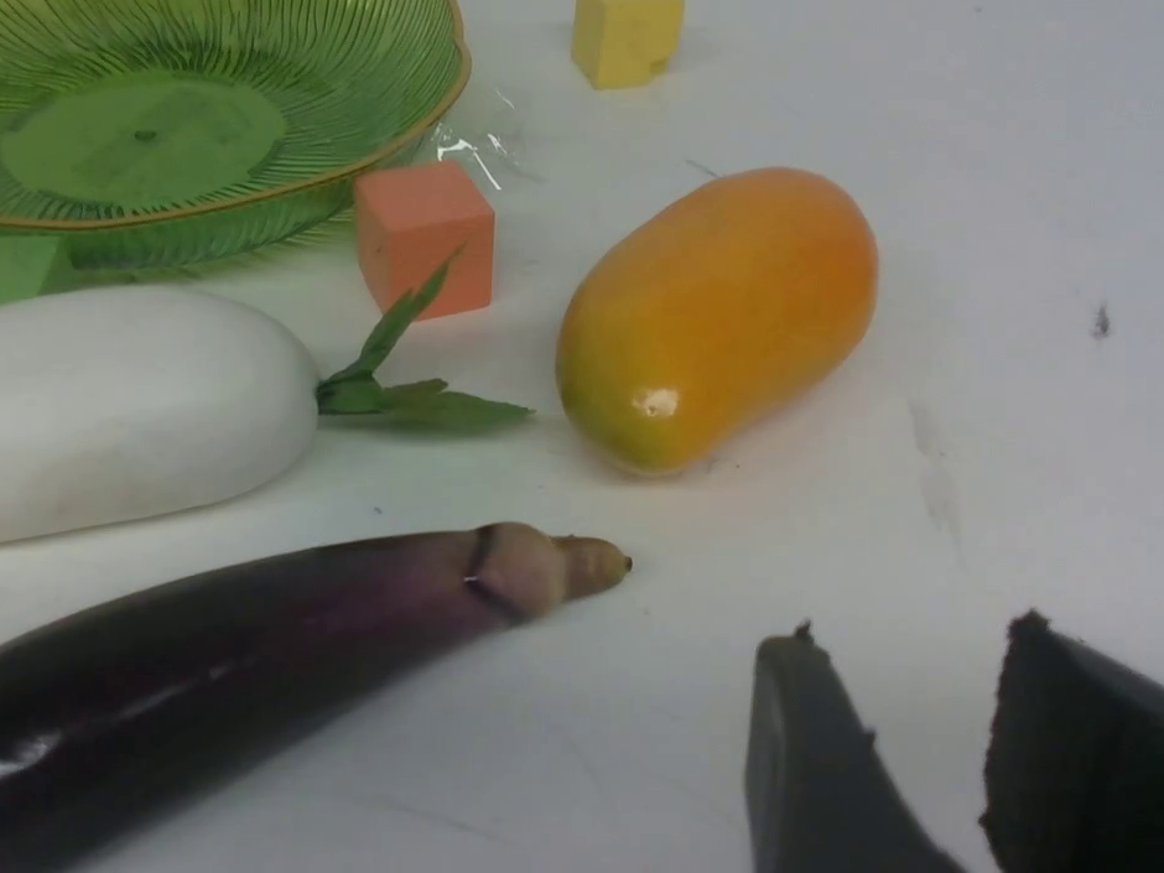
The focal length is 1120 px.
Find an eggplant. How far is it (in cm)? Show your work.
Position in the image: (192, 675)
Edges: (173, 582), (264, 758)
Span in the image = √((264 - 173)² + (758 - 582)²) = 198 px
True span ≈ 3.9 cm
Depth = focal length × true span / span in the image = 1120 × 3.9 / 198 = 22.1 cm
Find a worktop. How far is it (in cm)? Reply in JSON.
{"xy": [1020, 291], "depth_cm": 36.9}
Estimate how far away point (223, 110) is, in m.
0.450
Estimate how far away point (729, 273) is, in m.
0.280
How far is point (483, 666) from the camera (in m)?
0.259
